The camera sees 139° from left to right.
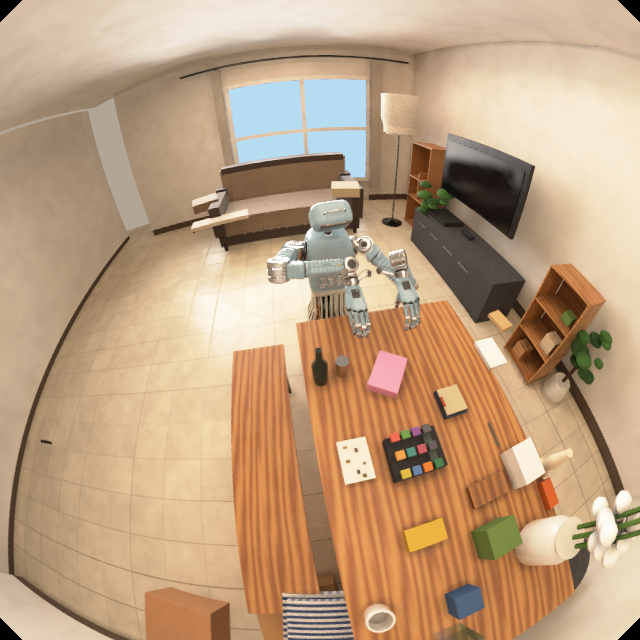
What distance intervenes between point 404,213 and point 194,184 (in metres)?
3.769

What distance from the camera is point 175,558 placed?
3.450 ft

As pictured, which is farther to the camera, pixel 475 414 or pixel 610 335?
pixel 610 335

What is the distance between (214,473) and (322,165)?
4.127 metres

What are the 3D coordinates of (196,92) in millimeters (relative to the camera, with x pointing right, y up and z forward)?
(-1946, 3584, 2717)

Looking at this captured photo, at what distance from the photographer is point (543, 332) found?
1790mm

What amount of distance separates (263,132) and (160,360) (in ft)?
12.117

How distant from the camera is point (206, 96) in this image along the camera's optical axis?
2.815 m

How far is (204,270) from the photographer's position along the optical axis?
3.260 metres

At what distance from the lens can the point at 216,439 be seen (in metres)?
1.720

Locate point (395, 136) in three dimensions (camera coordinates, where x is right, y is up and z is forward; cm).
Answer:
(135.7, 329.8, 380.2)

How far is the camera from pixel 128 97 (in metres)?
2.362

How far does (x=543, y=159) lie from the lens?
1526 millimetres

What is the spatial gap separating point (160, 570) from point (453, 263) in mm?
3834

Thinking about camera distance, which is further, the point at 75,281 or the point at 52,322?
the point at 75,281

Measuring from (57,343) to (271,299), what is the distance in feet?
10.421

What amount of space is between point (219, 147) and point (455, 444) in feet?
15.832

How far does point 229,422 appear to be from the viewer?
1.821 metres

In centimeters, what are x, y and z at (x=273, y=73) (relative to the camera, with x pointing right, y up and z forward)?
(-72.1, 382.2, 276.6)

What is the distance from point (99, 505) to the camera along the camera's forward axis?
120.2 cm

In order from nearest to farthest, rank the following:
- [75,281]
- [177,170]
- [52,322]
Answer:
[52,322] < [75,281] < [177,170]

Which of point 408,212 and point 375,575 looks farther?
point 408,212

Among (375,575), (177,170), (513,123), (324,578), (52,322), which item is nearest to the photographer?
(375,575)
